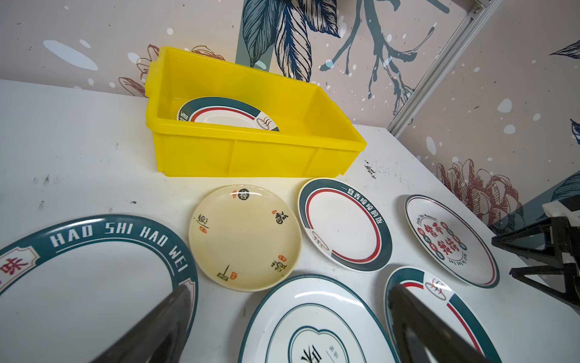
Find the depth of the yellow plastic bin at <251, 153>. Answer in cm.

32.6

Find the depth of the central motif at <315, 351>. Answer in cm.

22.0

teleop check: sideways distance from claw to the central motif at <315, 351>? Answer in cm. Positive means right.

+3.1

Would lining up on the yellow plastic bin at <251, 153> mean heading right?

no

Homework: given the wrist camera view, must the robot's hand move up or down to point directly at the central motif at <315, 351>?

down

